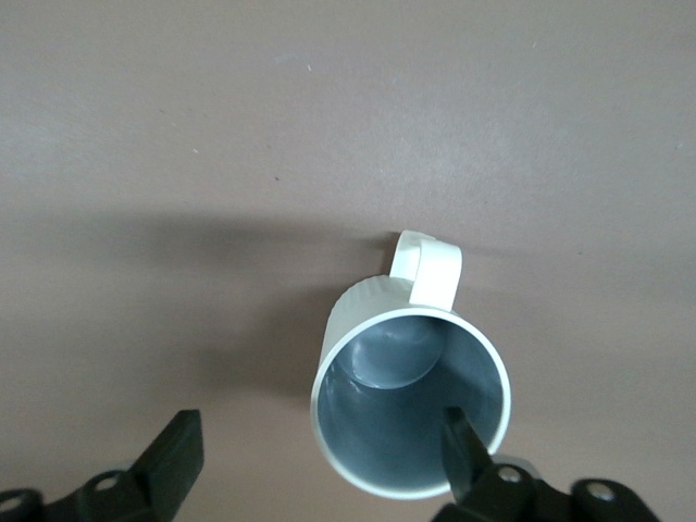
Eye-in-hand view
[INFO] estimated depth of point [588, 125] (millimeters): 236
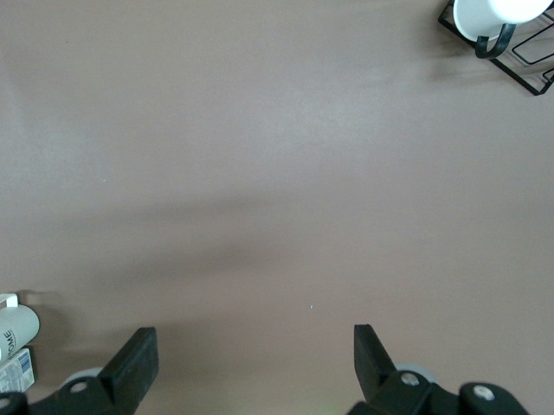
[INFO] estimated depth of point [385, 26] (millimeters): 554
